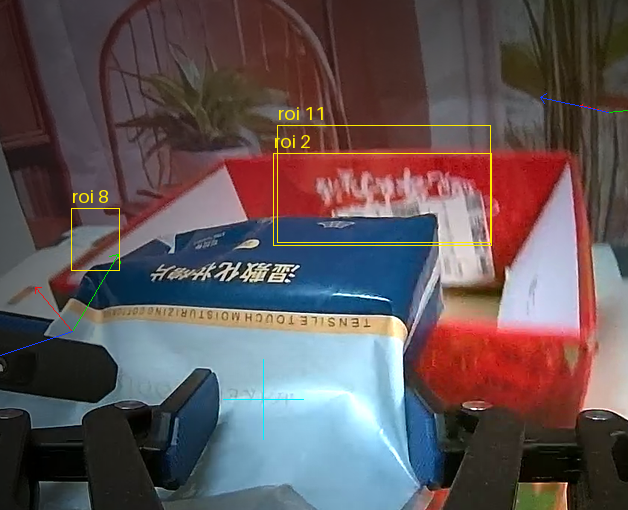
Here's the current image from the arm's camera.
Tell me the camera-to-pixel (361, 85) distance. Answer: Roughly 672 mm
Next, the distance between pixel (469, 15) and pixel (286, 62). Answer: Roughly 246 mm
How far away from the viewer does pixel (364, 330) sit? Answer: Roughly 139 mm
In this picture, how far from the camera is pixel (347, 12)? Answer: Roughly 630 mm
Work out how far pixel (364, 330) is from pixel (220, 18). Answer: Roughly 665 mm
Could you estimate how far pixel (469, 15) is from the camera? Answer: Roughly 575 mm
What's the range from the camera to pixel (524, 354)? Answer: Roughly 212 mm
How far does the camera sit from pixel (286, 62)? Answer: Roughly 695 mm
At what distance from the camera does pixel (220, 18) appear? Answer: Roughly 696 mm
